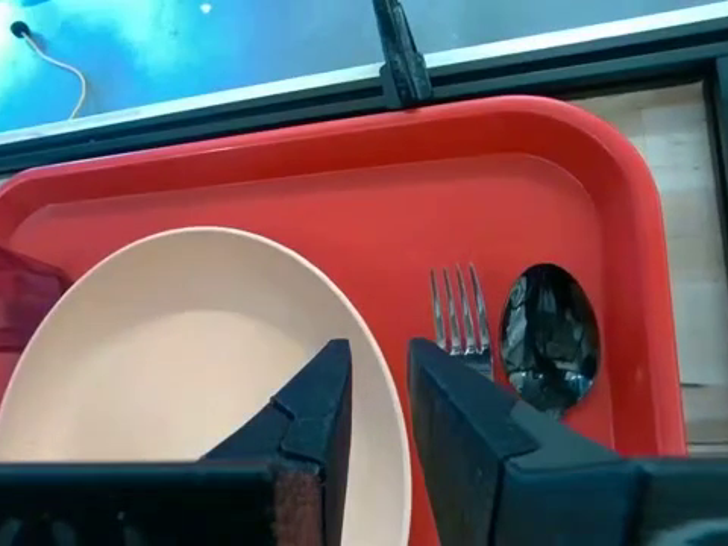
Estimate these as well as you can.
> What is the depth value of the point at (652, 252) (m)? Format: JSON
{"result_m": 0.212}
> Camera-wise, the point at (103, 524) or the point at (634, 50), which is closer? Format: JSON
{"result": "point at (103, 524)"}
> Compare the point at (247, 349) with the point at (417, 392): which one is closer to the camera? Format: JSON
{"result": "point at (417, 392)"}
